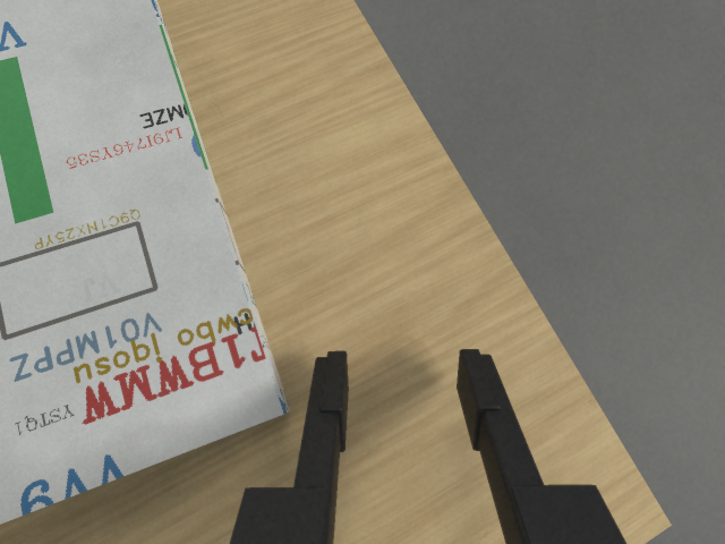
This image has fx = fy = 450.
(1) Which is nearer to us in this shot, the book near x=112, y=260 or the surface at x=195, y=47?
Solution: The book near x=112, y=260
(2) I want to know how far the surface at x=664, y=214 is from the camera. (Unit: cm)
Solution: 19.4 centimeters
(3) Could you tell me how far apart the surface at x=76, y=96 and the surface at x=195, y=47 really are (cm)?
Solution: 5.5 centimeters
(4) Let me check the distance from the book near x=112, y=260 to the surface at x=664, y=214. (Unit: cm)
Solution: 22.3 centimeters
